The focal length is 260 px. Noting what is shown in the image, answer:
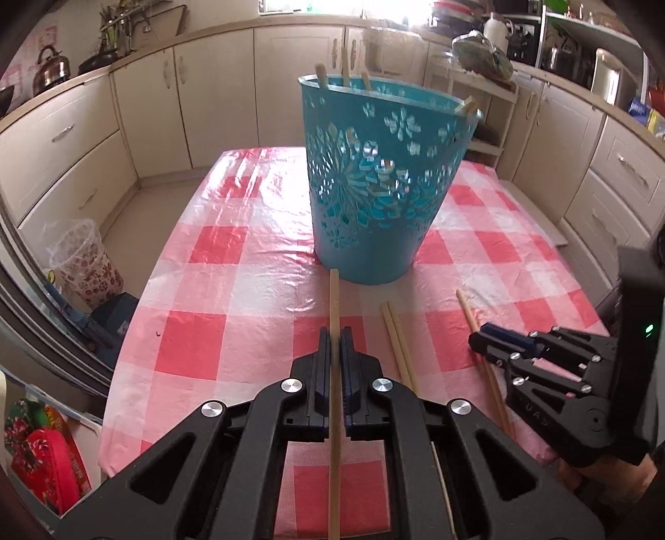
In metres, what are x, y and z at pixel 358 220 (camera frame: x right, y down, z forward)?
(0.019, -0.034, 0.172)

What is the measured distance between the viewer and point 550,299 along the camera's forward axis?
0.21 m

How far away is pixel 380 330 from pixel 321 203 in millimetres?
107

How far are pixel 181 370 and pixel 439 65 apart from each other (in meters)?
1.17

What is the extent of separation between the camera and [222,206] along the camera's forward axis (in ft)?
0.94

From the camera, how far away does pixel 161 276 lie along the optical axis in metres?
0.21

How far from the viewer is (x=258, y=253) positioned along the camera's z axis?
242 mm

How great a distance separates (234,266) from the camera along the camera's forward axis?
0.23 meters

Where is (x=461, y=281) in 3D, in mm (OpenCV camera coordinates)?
(131, 12, 233)

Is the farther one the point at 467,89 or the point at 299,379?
the point at 467,89

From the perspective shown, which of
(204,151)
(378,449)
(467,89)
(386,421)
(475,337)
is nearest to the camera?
(386,421)

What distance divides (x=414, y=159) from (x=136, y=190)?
1532 millimetres

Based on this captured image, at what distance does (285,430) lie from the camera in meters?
0.06

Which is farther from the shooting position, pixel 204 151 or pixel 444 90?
pixel 204 151

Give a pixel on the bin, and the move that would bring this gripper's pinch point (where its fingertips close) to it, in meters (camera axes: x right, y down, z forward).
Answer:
(382, 187), offset (0.031, -0.084, 0.014)

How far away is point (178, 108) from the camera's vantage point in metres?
0.85

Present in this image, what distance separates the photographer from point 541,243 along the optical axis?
285mm

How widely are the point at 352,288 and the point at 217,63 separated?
1.13 m
